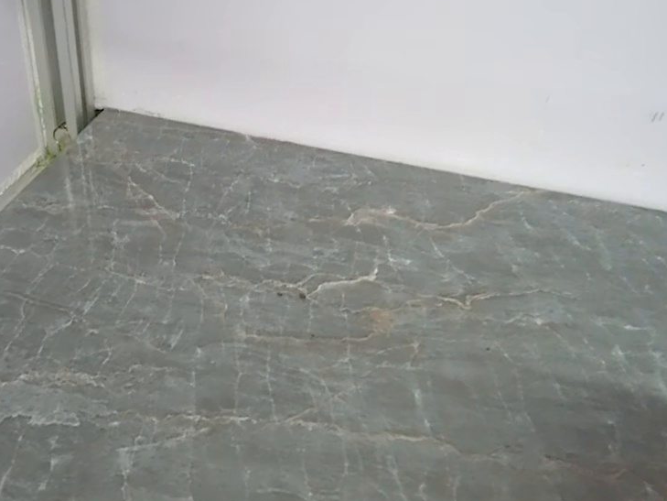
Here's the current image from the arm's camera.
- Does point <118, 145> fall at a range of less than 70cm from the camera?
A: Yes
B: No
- A
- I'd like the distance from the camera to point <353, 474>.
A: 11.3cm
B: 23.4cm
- B
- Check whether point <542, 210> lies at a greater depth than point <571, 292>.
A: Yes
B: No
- A
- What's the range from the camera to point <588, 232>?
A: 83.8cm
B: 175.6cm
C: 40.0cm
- C
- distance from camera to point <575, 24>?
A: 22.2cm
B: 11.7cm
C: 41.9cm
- C
